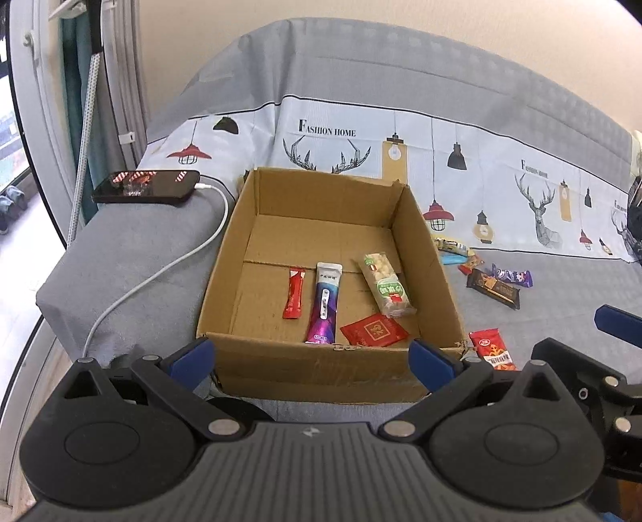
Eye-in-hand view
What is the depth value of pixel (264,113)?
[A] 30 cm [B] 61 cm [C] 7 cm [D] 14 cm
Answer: B
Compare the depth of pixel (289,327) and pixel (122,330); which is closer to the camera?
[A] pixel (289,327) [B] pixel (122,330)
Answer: B
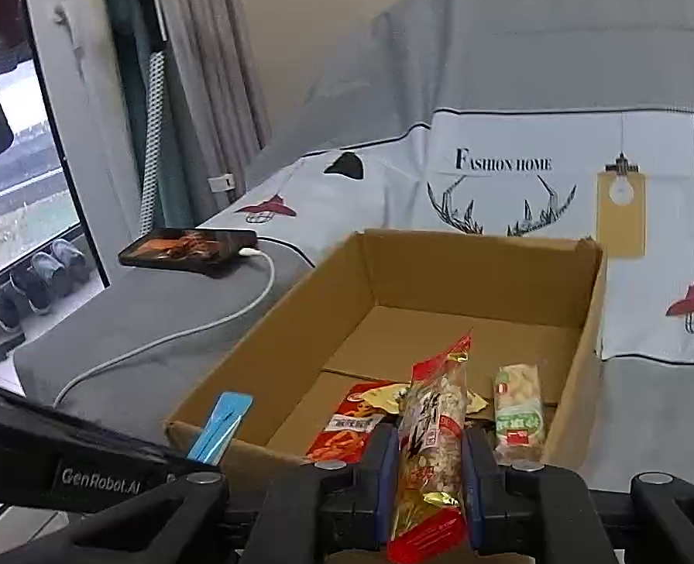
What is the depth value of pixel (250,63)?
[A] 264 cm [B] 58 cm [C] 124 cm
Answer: C
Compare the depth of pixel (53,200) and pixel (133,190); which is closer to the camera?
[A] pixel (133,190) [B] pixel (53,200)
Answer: A
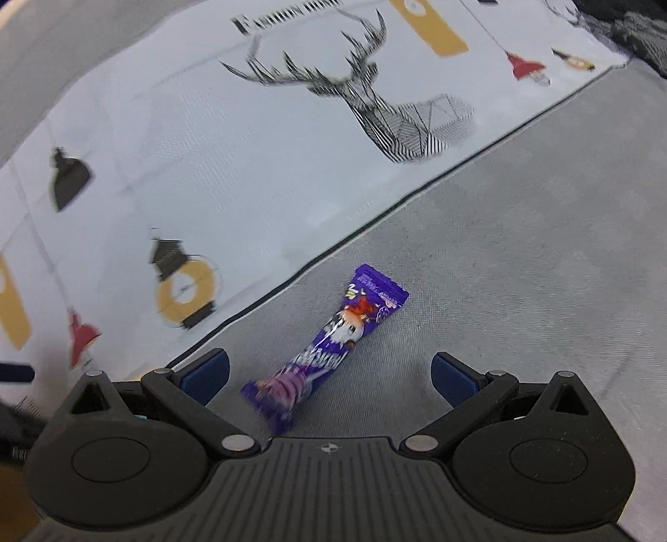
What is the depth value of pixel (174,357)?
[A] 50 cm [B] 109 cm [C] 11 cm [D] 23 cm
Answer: D
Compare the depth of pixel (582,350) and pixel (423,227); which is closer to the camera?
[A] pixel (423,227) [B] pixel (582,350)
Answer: B
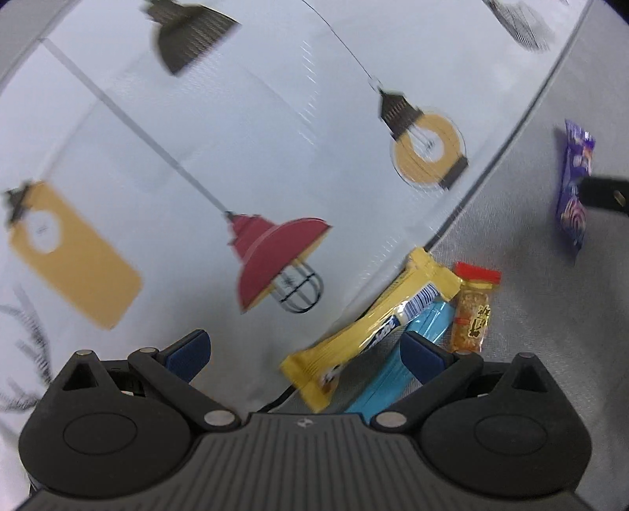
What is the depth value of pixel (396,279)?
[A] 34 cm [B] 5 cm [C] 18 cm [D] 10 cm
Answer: C
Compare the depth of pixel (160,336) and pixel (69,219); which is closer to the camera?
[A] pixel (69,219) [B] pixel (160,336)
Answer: A
